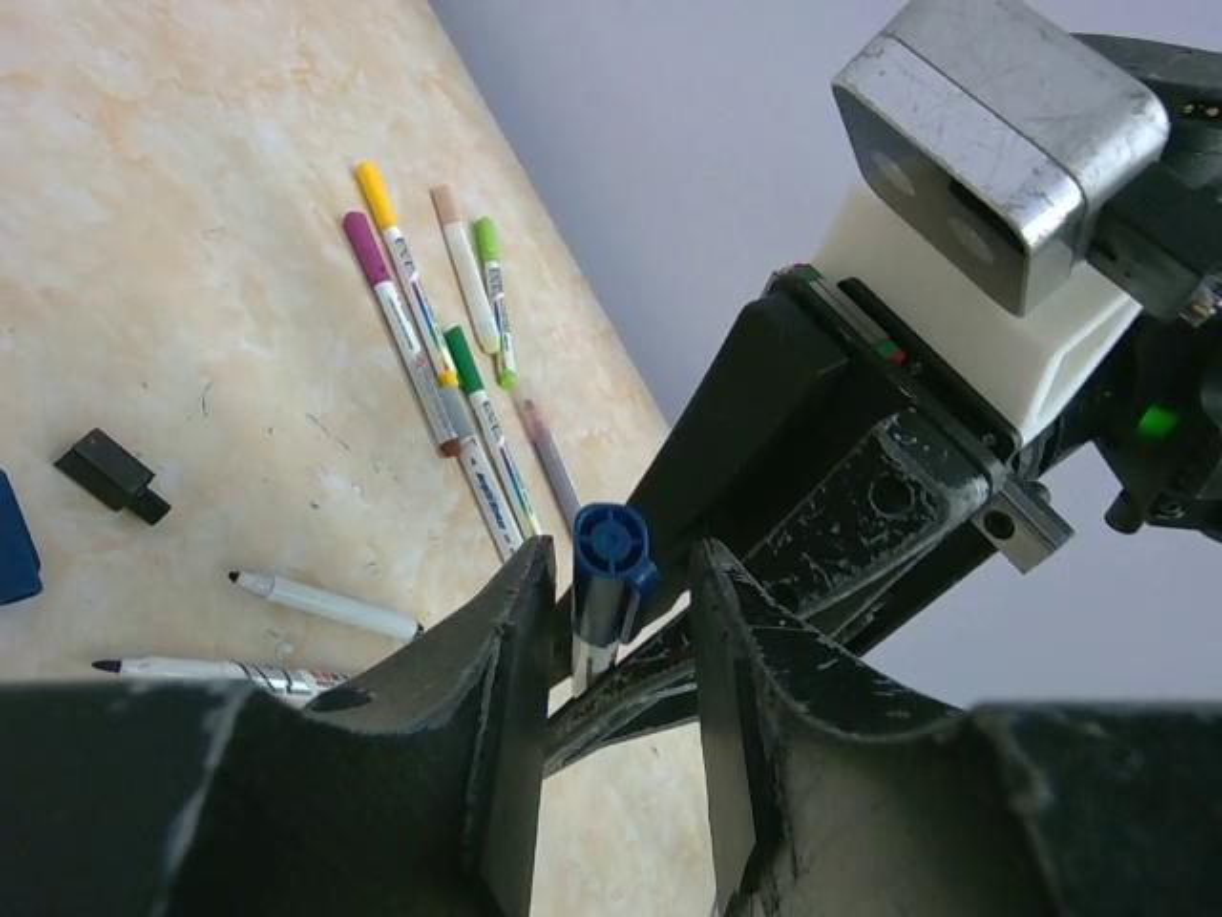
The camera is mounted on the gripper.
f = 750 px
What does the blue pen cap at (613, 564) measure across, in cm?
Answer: Just about 1.4 centimeters.
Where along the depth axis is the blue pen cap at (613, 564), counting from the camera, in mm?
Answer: The blue pen cap at (613, 564) sits about 123 millimeters away.
